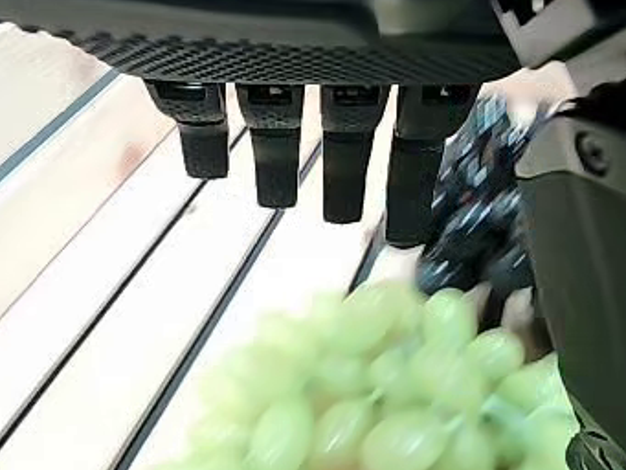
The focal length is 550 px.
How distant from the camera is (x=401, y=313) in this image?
21.6 cm

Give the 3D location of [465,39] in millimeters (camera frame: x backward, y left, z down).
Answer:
(-70, -19, -24)

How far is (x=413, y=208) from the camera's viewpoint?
0.163 metres

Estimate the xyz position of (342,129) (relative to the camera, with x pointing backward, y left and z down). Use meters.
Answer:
(-0.153, -0.008, -0.029)

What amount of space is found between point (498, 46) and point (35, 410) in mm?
267

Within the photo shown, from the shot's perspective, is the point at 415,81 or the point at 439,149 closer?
the point at 415,81

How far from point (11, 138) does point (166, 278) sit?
0.401 ft

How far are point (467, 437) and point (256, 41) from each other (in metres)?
0.160

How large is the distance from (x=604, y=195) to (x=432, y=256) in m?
0.178

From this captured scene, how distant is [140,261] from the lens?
32.0cm

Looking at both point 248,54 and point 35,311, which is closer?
point 248,54

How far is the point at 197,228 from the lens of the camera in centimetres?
33.0

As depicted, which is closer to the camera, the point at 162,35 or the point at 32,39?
the point at 162,35

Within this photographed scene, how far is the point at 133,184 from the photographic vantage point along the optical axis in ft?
1.217

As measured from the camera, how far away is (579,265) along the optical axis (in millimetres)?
76

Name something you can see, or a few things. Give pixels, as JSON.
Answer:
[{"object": "green grapes", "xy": [401, 467]}, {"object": "dark grapes", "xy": [481, 204]}]

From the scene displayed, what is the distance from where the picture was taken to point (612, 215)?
68 mm

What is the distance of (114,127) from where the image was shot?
373 millimetres
